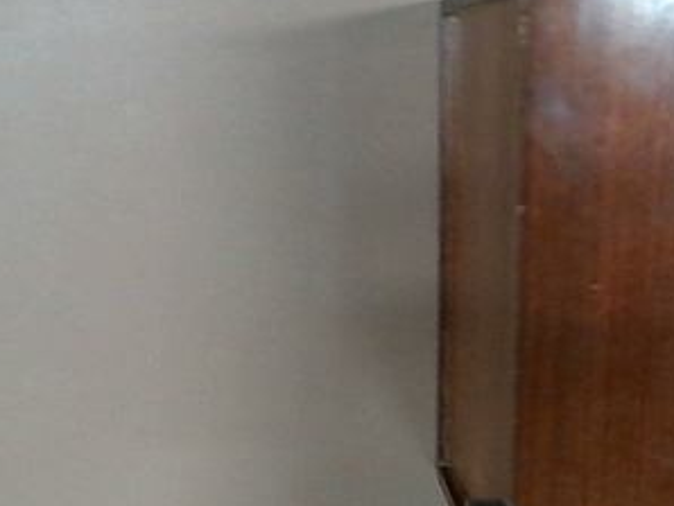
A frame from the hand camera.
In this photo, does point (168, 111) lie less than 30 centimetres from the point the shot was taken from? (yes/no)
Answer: No.
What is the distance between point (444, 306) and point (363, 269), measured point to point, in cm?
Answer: 6.3 centimetres.
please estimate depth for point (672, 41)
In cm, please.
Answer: 41.0 centimetres.
